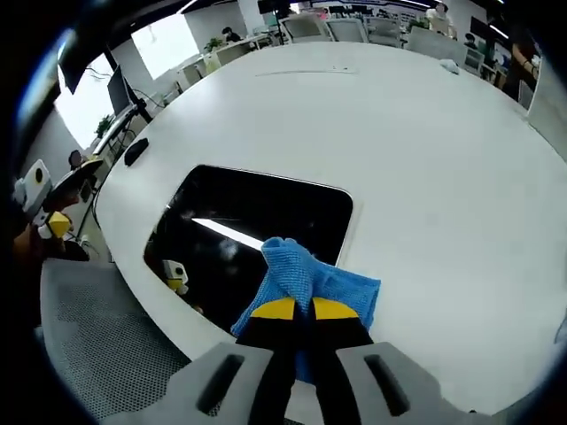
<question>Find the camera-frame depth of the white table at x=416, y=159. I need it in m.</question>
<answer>0.181</answer>
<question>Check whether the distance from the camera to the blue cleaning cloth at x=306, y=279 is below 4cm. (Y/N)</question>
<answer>N.</answer>
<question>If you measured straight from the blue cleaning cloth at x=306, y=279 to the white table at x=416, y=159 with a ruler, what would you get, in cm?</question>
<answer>19.2</answer>
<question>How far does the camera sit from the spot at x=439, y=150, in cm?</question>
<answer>18.3</answer>
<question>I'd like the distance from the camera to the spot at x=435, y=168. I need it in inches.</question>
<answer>6.7</answer>
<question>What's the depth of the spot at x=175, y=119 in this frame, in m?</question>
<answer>0.425</answer>
